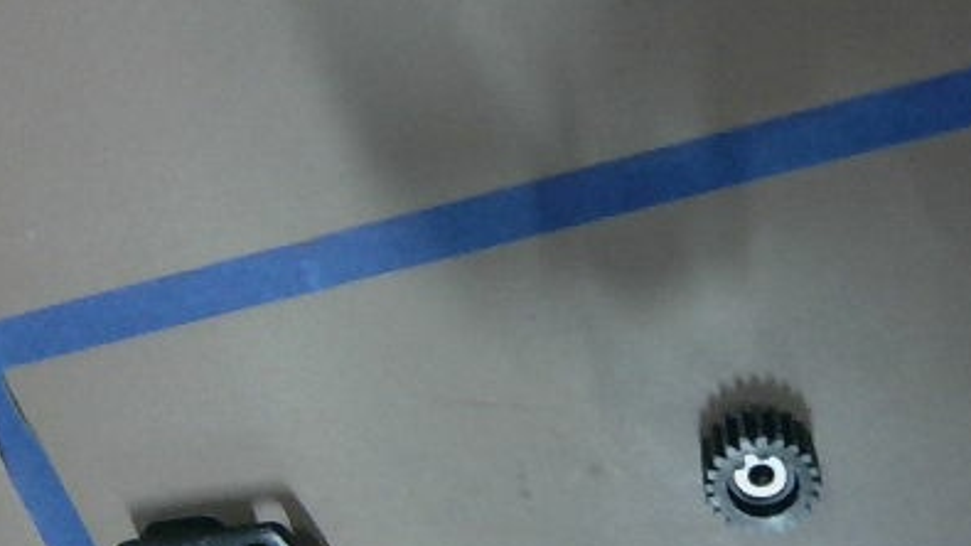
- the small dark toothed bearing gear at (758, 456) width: 0.021 meters
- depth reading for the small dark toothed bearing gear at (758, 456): 0.205 meters
